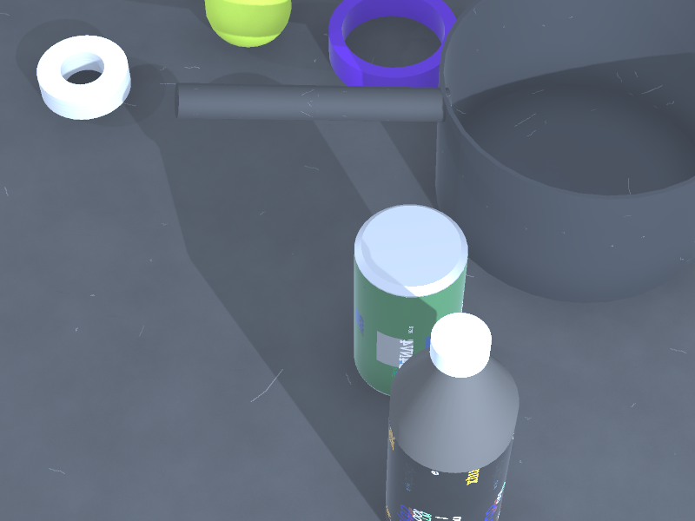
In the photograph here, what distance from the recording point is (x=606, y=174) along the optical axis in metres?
1.034

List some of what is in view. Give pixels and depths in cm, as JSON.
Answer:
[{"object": "can", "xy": [403, 286], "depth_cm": 83.6}]

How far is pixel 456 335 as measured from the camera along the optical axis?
731 millimetres

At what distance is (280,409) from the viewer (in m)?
0.929

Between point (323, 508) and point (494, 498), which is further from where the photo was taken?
point (323, 508)

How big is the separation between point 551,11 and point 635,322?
226 millimetres

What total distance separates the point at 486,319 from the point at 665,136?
0.671ft

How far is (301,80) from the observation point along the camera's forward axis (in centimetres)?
109.2

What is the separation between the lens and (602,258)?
0.933 meters

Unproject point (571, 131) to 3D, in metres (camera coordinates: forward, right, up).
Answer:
(1.057, 0.160, 0.092)

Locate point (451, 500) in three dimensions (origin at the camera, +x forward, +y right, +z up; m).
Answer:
(0.800, 0.056, -0.130)

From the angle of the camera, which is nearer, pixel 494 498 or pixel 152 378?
pixel 494 498

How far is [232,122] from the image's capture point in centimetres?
106.8

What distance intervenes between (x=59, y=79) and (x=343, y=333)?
0.292 meters

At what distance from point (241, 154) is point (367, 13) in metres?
0.160

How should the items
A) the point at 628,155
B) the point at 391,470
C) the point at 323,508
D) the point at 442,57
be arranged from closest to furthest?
the point at 391,470 → the point at 323,508 → the point at 442,57 → the point at 628,155

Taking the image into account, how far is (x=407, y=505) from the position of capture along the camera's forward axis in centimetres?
82.6

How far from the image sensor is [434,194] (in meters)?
1.029
